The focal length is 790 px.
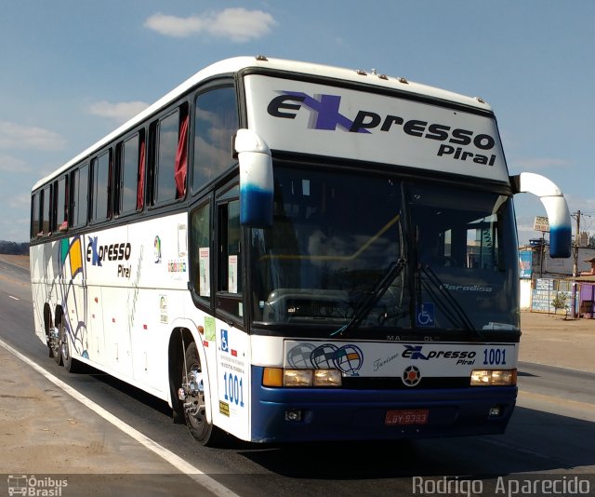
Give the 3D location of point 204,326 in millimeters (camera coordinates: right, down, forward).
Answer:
(-884, 734, 7480)

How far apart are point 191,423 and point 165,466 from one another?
3.19ft

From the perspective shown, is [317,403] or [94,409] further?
[94,409]

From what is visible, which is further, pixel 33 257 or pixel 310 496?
pixel 33 257

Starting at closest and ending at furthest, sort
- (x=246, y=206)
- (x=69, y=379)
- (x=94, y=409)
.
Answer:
(x=246, y=206) < (x=94, y=409) < (x=69, y=379)

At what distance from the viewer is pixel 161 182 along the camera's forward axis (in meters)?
9.02

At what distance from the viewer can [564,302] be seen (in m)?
49.8

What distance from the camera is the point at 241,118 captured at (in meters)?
6.77

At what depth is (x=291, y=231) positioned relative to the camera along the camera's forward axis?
254 inches

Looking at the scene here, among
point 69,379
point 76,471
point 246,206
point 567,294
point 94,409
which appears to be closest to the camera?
point 246,206

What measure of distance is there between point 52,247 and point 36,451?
8.56m

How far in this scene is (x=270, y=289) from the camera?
631 cm

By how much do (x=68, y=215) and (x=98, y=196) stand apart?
8.05 feet

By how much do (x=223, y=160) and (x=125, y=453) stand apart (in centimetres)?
298

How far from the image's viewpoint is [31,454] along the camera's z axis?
7.48 meters

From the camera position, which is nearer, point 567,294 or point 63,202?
point 63,202

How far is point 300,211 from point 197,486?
7.88 ft

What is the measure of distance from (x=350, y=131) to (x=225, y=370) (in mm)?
2386

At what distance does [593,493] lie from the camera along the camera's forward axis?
22.1ft

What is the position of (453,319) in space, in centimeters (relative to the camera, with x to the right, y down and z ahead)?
(134, 61, 680)

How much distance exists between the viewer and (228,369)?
6875 millimetres

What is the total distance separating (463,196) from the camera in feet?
23.9

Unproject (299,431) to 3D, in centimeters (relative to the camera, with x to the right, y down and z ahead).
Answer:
(2, 147, 636)
